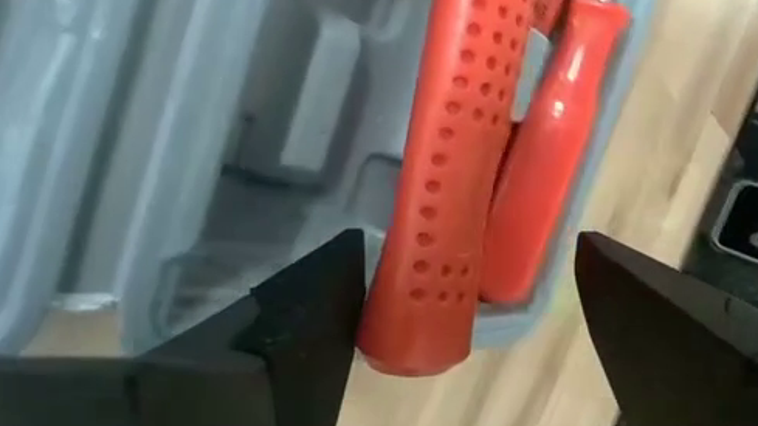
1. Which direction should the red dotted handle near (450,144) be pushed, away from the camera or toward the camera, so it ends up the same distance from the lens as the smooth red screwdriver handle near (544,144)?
Away from the camera.
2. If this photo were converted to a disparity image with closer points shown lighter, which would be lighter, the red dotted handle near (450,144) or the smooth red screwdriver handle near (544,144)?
The red dotted handle.
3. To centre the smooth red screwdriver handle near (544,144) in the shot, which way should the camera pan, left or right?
Right.
